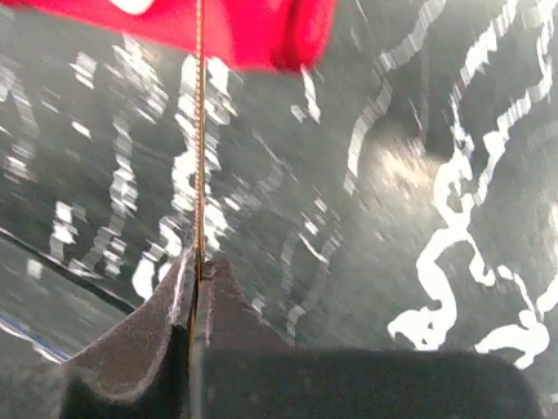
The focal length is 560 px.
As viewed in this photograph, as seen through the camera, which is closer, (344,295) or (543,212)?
(543,212)

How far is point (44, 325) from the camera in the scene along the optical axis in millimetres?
385

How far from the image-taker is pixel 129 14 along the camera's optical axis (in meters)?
0.272

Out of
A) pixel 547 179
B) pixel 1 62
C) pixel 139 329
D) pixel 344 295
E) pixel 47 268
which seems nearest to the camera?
pixel 139 329

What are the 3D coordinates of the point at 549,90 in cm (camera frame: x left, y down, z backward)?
(-10.8, -4.8, -23.3)

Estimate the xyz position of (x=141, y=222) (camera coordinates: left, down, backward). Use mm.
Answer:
(82, 8, -325)

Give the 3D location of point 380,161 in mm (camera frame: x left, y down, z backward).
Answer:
(-47, -22, -265)

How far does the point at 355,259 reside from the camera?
11.22 inches

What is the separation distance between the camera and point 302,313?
30.5 cm

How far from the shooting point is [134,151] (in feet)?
1.019

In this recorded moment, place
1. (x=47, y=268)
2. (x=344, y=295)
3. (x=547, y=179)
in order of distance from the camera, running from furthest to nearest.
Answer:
(x=47, y=268)
(x=344, y=295)
(x=547, y=179)

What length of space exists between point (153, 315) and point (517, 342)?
22.0 cm

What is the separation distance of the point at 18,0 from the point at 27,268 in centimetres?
17.9

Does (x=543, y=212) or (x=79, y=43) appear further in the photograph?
(x=79, y=43)

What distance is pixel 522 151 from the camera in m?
0.243

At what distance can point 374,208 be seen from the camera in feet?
0.895

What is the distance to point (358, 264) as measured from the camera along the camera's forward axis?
285 mm

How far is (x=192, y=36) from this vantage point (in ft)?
0.875

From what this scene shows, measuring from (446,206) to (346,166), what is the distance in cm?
4.9

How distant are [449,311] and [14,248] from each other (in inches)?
11.11

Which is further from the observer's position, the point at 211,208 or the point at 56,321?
the point at 56,321

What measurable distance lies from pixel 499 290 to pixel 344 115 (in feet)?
0.351

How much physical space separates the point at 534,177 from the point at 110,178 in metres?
0.221
